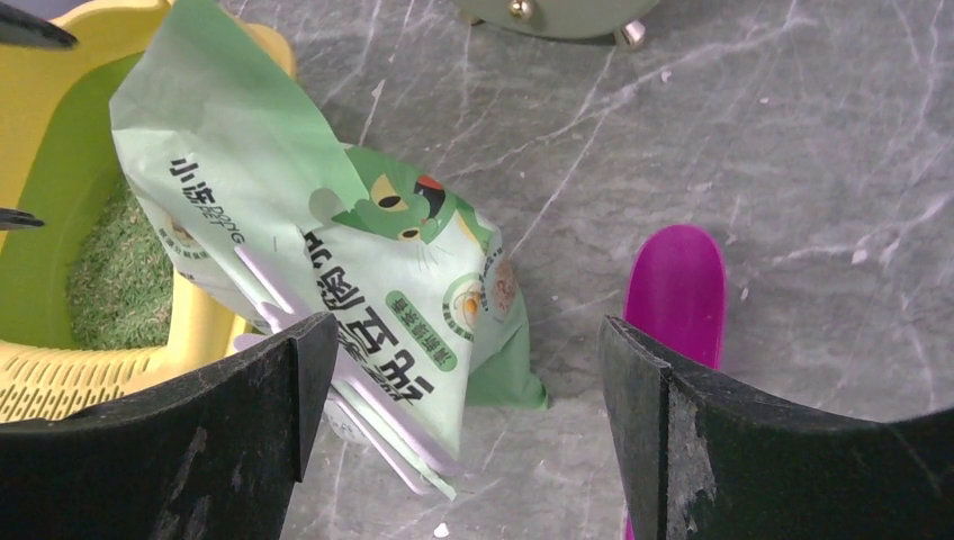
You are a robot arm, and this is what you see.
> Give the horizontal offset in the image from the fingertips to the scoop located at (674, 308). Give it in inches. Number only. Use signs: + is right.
4.8
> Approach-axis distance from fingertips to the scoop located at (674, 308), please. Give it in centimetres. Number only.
9.5
